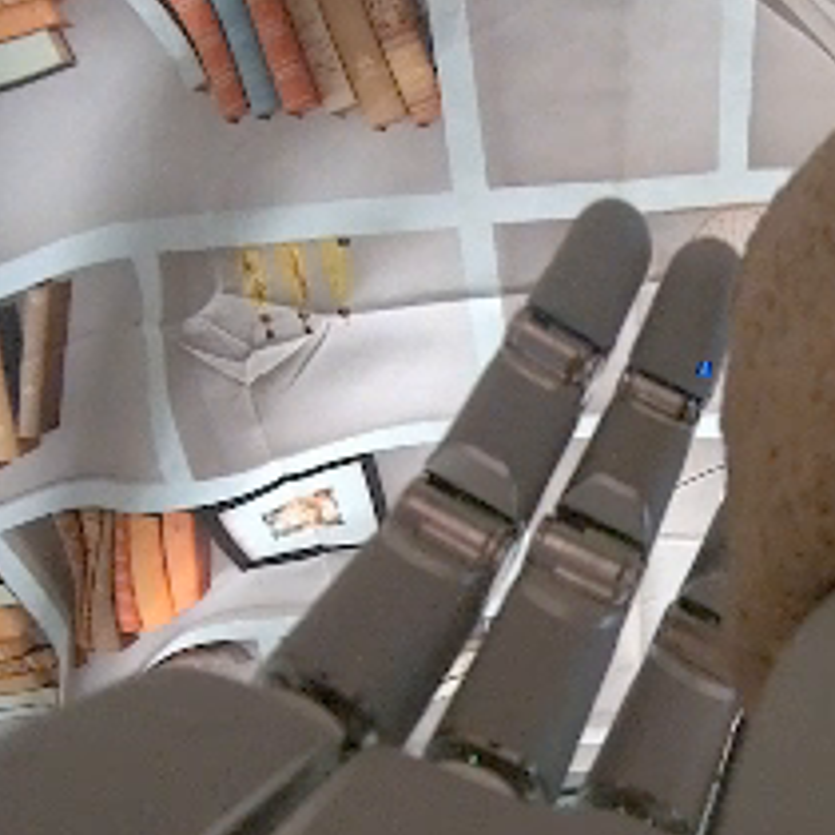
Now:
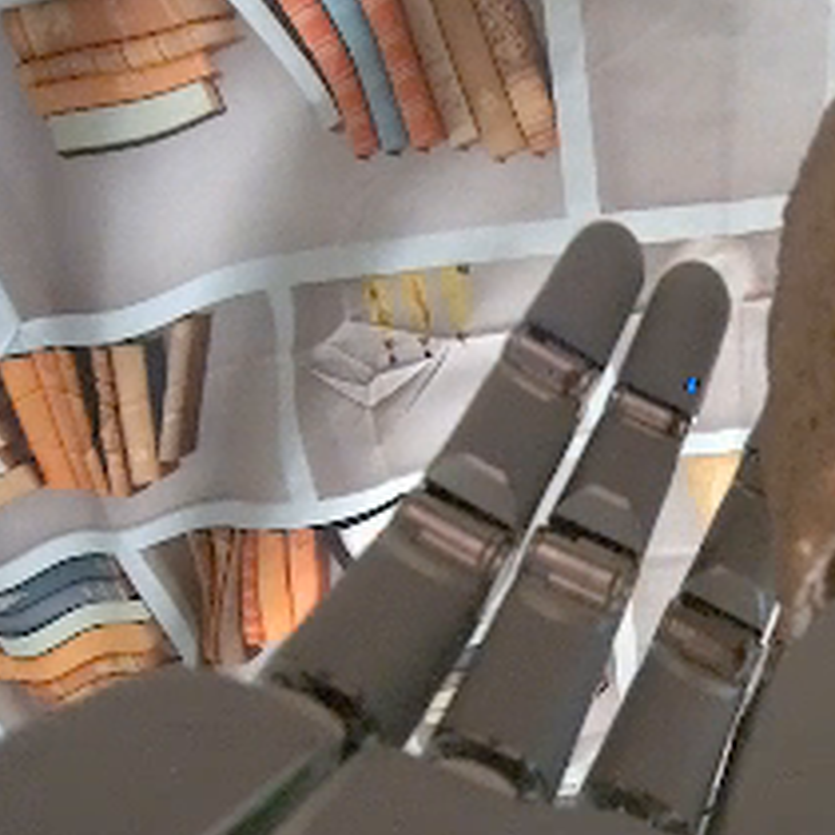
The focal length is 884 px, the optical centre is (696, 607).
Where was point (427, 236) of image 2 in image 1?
[304, 206]
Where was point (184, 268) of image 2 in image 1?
[39, 231]
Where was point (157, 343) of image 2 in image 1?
[9, 312]
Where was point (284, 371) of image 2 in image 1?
[152, 345]
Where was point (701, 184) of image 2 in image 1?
[595, 162]
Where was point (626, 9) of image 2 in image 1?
out of view
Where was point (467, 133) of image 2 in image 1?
[343, 98]
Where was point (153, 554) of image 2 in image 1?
[15, 537]
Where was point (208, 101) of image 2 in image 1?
[56, 52]
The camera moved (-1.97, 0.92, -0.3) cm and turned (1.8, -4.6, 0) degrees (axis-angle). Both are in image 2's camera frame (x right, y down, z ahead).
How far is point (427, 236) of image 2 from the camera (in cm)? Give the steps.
Same point in image 1: (304, 206)
Lens distortion: small, but non-square pixels can throw off triangulation
Depth ≈ 49.0 cm
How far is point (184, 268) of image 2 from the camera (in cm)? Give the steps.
Same point in image 1: (39, 231)
Lens distortion: small, but non-square pixels can throw off triangulation
Depth ≈ 51.4 cm
